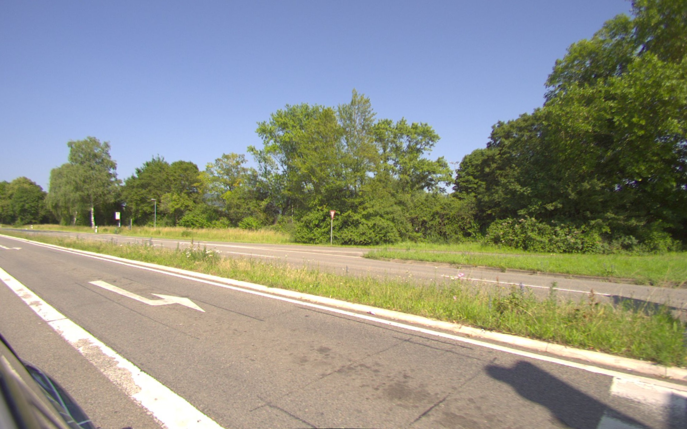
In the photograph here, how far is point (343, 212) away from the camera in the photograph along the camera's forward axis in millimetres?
28836

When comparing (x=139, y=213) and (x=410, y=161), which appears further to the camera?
(x=139, y=213)

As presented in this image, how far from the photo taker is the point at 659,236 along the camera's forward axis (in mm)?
20612

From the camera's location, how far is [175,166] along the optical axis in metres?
73.4

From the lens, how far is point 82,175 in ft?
219

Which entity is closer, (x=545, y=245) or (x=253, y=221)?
(x=545, y=245)

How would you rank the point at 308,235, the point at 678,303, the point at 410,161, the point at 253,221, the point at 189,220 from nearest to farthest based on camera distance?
the point at 678,303
the point at 308,235
the point at 410,161
the point at 253,221
the point at 189,220

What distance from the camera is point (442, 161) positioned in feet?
146

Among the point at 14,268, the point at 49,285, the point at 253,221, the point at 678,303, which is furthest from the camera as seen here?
the point at 253,221

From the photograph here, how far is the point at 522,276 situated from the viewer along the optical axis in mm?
11421

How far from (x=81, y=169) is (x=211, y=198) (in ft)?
95.6

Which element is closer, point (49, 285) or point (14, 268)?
point (49, 285)

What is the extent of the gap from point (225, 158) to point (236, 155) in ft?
5.96

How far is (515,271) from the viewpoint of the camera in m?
12.5

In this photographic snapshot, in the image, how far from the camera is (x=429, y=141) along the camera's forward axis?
43777 mm

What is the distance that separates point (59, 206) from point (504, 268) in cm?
9280

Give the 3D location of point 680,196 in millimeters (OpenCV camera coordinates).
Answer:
(20360, -977, 21262)

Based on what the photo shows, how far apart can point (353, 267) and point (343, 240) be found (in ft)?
51.0

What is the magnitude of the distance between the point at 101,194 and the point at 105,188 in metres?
1.69

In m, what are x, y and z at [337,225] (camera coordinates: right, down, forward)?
(-0.08, 0.97, 28.62)

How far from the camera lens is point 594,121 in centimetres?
1902

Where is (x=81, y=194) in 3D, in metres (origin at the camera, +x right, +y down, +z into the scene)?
(-48.91, -3.43, 68.05)

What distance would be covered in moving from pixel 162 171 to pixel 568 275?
76.8m
